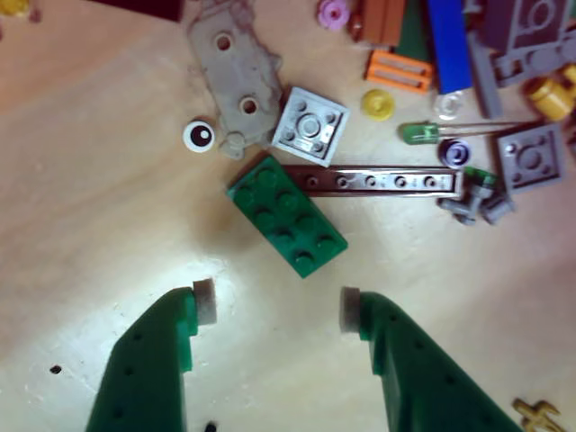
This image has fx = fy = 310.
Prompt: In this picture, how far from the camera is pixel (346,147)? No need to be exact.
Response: 9 centimetres

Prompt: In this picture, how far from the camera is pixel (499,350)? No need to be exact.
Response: 10 centimetres

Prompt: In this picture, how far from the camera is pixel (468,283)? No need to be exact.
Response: 10 centimetres

